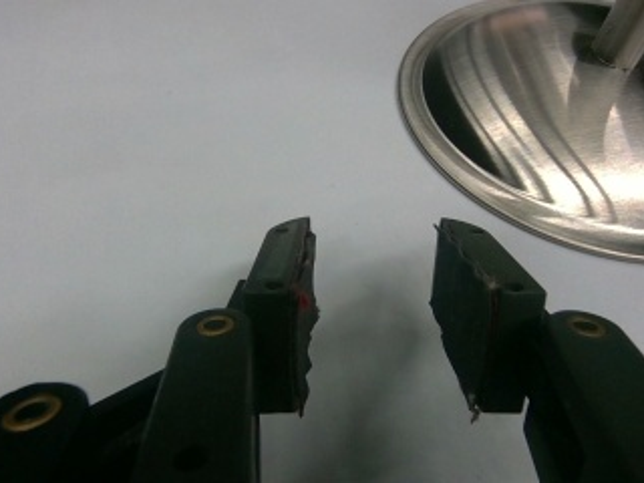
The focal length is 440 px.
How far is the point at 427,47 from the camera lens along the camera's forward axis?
18.1 cm

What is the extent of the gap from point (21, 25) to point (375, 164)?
0.18 meters

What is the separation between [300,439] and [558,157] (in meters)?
0.12

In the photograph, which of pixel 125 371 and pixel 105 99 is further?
pixel 105 99

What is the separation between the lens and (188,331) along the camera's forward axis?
0.212 ft

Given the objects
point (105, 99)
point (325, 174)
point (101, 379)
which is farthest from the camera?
point (105, 99)

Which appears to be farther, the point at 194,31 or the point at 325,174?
the point at 194,31

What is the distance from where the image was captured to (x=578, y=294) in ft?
0.40

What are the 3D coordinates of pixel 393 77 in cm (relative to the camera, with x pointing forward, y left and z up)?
(17.7, -2.9, 6.7)

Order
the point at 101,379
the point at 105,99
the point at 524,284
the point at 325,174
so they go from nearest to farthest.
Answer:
the point at 524,284, the point at 101,379, the point at 325,174, the point at 105,99

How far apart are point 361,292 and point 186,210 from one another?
0.06 metres

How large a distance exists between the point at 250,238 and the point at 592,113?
0.426 feet

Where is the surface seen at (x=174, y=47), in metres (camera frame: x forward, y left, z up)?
(0.192, 0.064, 0.085)

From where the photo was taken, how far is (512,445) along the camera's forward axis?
0.10m

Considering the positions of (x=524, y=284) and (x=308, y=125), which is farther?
(x=308, y=125)

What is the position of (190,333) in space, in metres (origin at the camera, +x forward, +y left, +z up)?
(0.064, 0.019, -0.013)

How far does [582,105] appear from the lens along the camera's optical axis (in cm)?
15.7

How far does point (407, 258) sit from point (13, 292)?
0.374 feet

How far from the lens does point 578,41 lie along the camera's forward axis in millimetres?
179

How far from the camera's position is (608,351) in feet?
0.19

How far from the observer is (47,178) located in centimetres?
15.1

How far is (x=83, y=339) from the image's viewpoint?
11.8 centimetres
